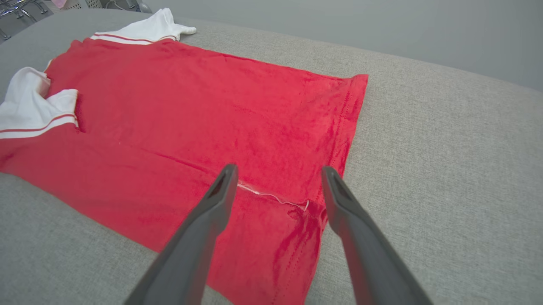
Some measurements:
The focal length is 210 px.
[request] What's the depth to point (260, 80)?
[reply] 10.2in.
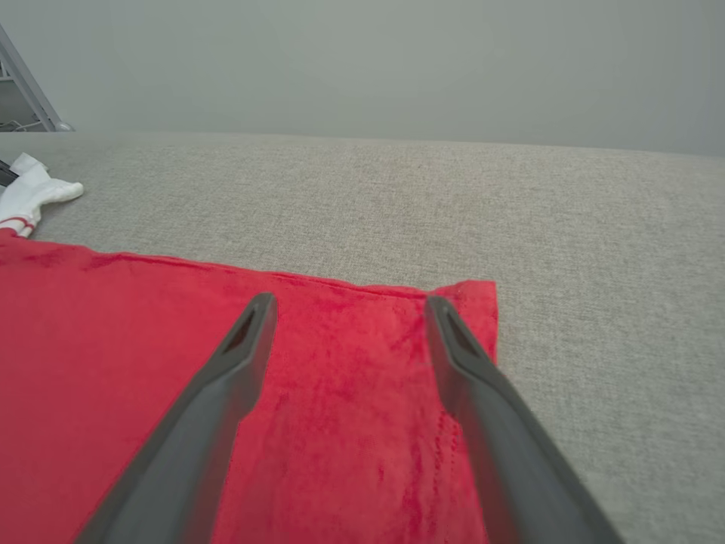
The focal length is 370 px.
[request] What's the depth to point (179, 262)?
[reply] 7.8in.
